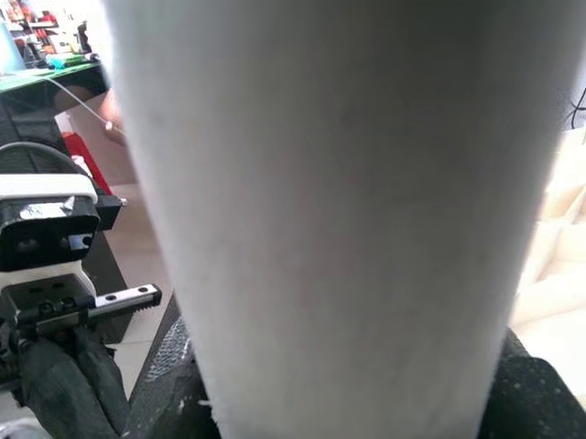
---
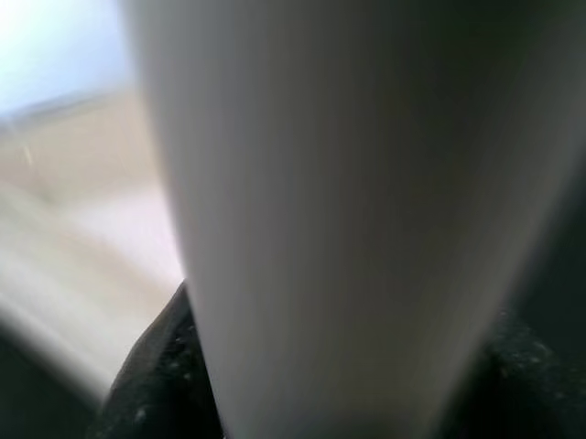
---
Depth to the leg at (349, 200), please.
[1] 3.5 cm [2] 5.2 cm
2
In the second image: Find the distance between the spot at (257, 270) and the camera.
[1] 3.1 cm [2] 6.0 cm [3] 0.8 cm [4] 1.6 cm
2
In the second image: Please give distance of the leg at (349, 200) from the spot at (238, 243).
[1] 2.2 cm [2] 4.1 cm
1
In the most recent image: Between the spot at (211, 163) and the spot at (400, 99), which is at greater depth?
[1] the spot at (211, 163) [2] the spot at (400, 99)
1
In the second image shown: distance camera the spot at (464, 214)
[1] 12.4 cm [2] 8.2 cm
2
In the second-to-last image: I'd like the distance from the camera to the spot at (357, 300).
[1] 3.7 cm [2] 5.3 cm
2
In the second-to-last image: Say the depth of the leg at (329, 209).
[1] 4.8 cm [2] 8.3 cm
1
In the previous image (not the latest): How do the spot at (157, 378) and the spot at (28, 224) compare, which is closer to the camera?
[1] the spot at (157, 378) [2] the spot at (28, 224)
1
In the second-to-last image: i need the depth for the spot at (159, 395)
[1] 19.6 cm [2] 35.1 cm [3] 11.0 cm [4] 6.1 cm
4
